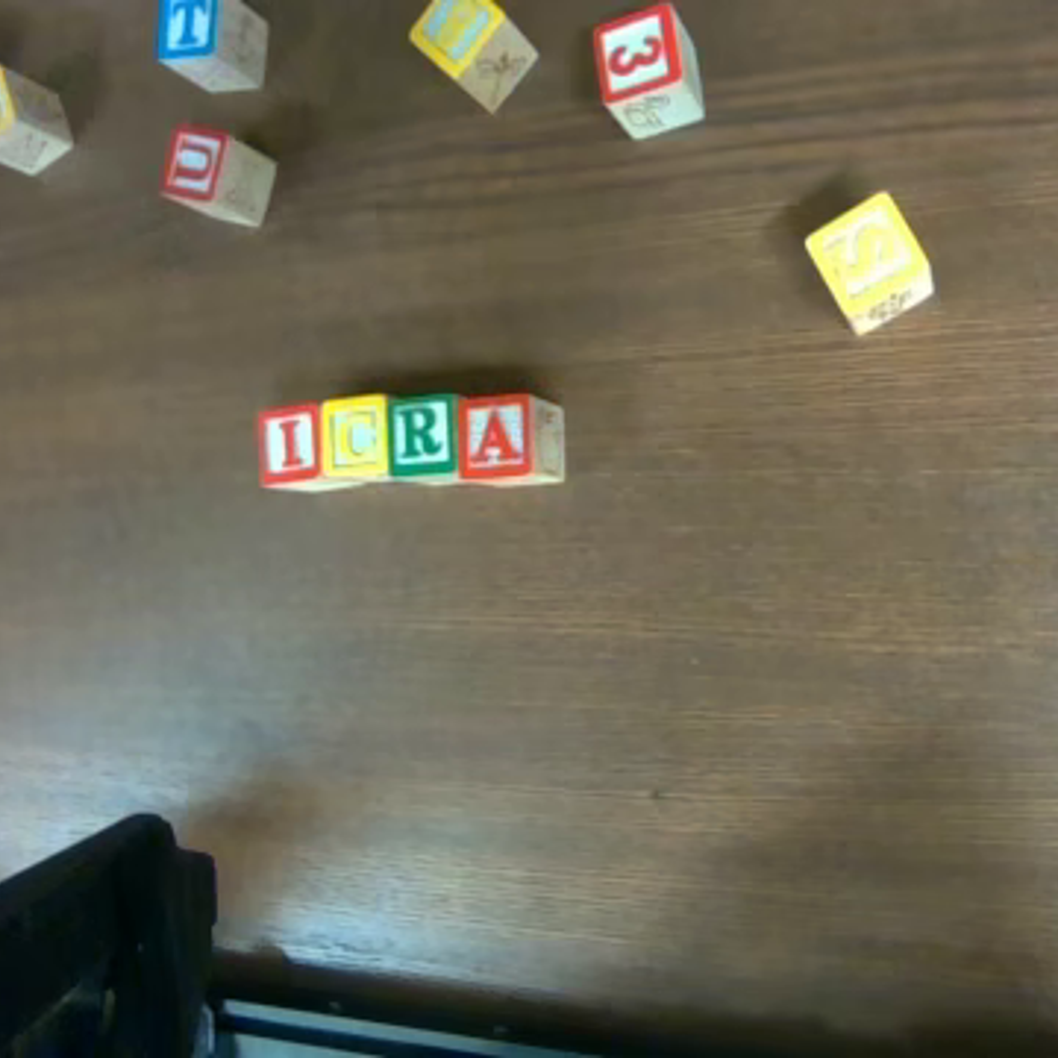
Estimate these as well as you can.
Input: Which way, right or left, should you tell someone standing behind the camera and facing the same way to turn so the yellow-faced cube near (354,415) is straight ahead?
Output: left
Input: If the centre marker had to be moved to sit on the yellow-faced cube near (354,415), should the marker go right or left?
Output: left
